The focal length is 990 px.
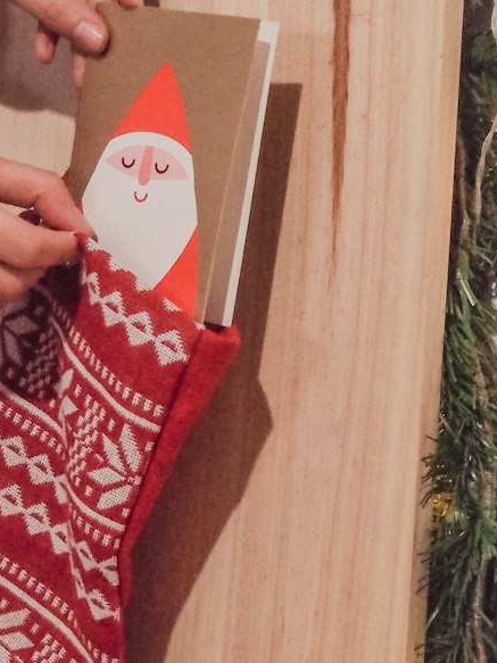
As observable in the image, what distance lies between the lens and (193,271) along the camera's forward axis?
0.60 metres

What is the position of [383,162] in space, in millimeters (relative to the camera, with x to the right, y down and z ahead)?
(88, -111, 660)

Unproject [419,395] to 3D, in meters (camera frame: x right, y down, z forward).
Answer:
(0.11, 0.04, 0.65)

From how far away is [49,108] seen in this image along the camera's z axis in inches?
29.4

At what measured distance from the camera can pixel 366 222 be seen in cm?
66

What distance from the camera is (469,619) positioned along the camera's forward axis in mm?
658

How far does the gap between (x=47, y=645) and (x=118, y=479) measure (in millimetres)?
134

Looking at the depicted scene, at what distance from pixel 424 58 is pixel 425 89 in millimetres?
20

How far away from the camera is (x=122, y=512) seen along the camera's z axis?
611mm

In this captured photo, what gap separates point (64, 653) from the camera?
642 millimetres

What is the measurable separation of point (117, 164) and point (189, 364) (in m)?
0.14

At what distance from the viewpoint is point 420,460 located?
65 cm

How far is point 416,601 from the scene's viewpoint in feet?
2.15

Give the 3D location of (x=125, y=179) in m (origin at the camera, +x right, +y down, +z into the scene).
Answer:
(-0.08, -0.10, 0.62)

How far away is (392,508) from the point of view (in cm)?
65

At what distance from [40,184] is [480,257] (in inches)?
11.9

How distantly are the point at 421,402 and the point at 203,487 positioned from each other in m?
0.16

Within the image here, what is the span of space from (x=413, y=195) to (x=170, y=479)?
0.85 feet
